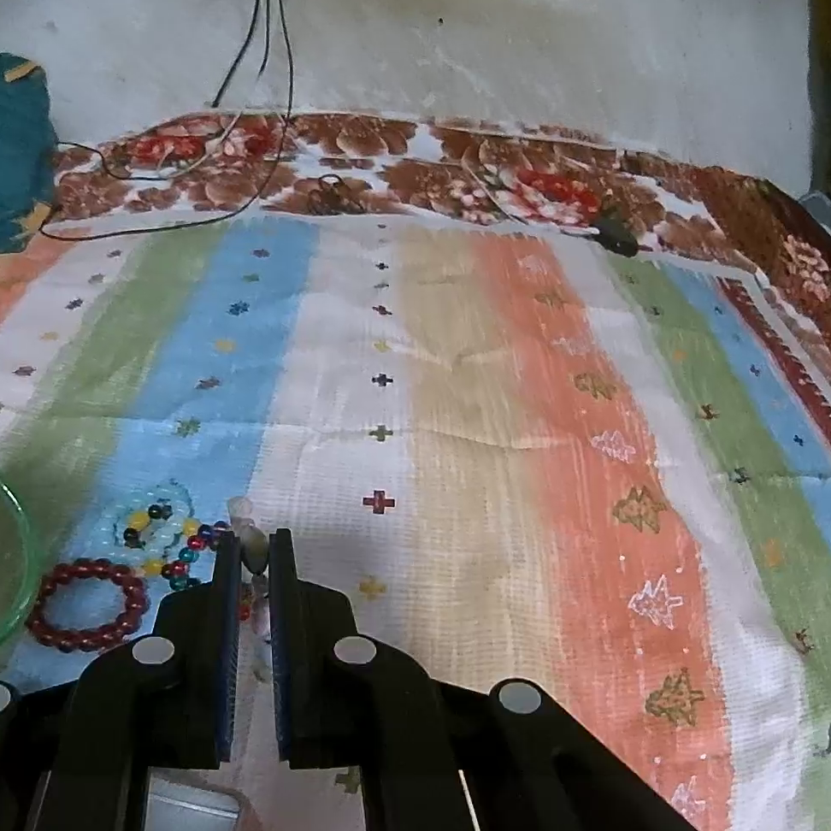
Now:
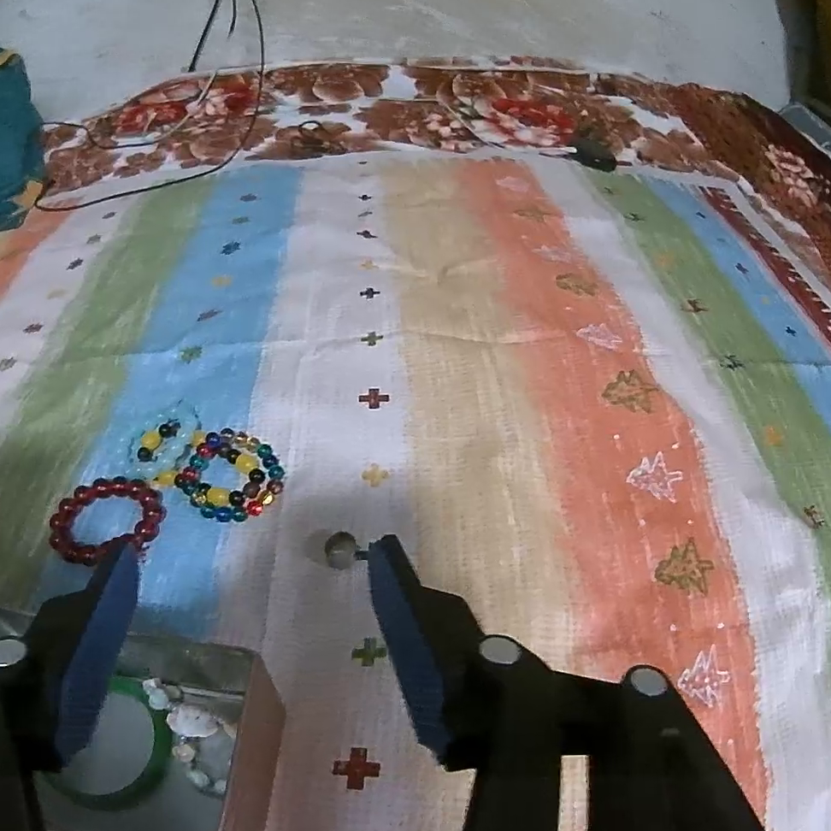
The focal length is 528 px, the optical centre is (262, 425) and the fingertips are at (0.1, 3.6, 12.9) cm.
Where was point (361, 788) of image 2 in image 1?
out of view
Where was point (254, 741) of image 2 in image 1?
out of view
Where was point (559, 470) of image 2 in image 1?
[562, 593]
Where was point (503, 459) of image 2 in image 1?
[508, 580]
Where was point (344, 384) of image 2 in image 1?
[348, 482]
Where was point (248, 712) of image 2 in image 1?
out of view
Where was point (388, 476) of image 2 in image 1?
[386, 590]
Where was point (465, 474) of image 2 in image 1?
[466, 594]
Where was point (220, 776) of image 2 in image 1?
out of view
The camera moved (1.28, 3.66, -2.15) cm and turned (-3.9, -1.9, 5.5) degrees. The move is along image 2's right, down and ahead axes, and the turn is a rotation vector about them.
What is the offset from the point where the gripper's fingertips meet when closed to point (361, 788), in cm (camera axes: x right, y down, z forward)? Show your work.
In image 1: out of view, so can't triangulate
Depth ≈ 18.6 cm
Right of the camera ≈ 4.3 cm
Down from the camera ≈ 15.7 cm
From the fingertips = (right, down, depth) − fingertips = (4.3, 15.7, 18.6) − (0.1, 3.6, 12.9) = (4.2, 12.1, 5.7) cm
Would closing now pinch that exact spot? no
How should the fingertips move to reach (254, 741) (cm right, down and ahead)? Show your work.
In image 1: out of view, so can't triangulate
Depth ≈ 17.0 cm
Right of the camera ≈ -0.3 cm
Down from the camera ≈ 11.7 cm
From the fingertips = (right, down, depth) − fingertips = (-0.3, 11.7, 17.0) − (0.1, 3.6, 12.9) = (-0.4, 8.1, 4.1) cm
Would closing now pinch that exact spot? no
